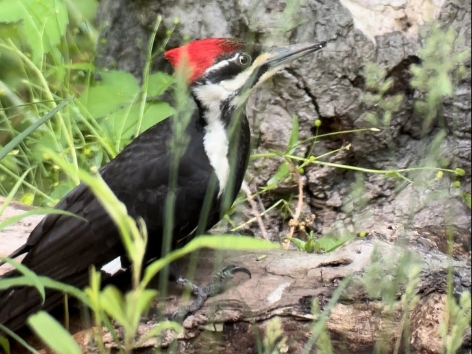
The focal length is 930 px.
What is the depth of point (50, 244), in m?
0.629
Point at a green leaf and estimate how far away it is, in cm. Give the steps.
Position in the image: (130, 121)
Endpoints: (112, 130), (170, 106)
Span in pixels = √((170 − 112)² + (130 − 106)²) = 63 px
Real span ≈ 5.4 cm
Depth = focal length × real span / span in pixels = 930 × 5.4 / 63 = 79.7 cm
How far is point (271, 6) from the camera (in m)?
0.822
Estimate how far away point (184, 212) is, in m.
0.639
